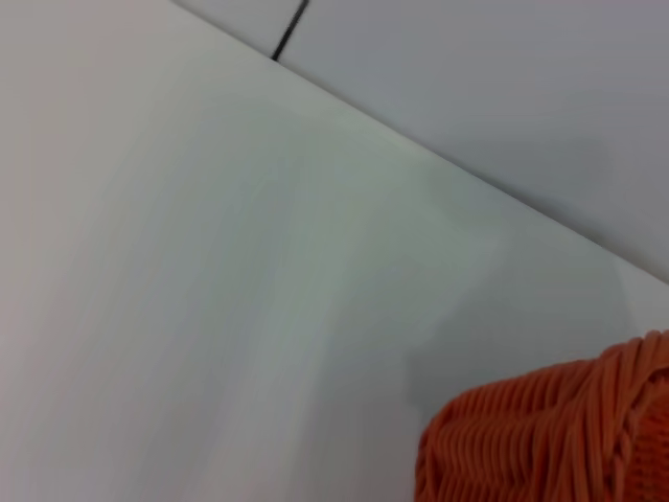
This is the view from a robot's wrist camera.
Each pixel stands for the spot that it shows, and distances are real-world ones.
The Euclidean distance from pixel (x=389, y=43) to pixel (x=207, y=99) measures 4 inches.
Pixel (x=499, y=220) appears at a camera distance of 18 inches.
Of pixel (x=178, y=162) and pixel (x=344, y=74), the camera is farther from pixel (x=344, y=74).
